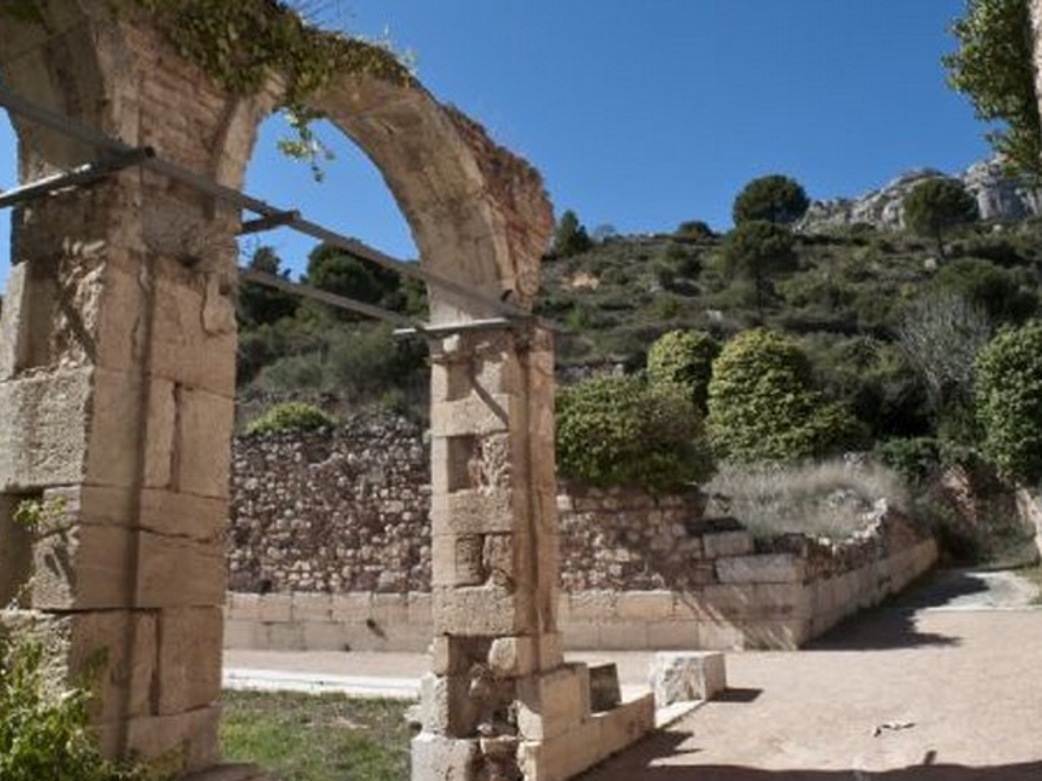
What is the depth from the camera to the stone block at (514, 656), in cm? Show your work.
Opposite edges: (487, 656), (535, 656)
Actual size across the view ≈ 31.7 cm
Apparent size = 535 - 487 = 48 px
Focal length ≈ 990 px
Depth = focal length · actual size / apparent size = 990 · 31.7 / 48 = 653.8 cm
